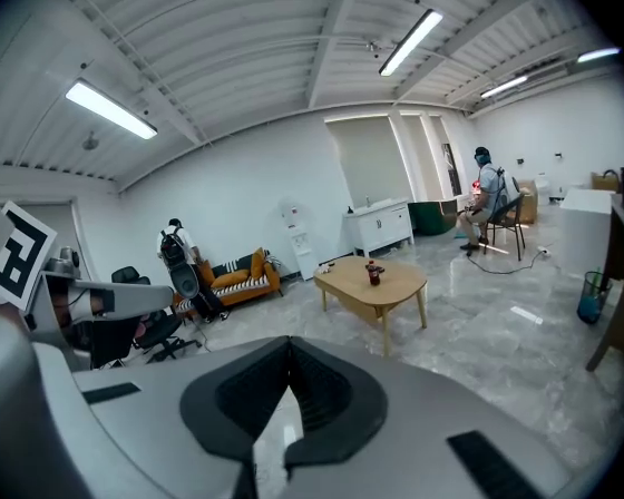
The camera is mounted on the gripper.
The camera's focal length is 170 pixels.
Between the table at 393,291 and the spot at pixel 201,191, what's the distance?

3.02 meters

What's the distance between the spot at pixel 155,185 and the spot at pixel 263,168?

2.04 meters

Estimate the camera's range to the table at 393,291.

0.90 meters

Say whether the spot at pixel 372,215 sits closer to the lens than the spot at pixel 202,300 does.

nope

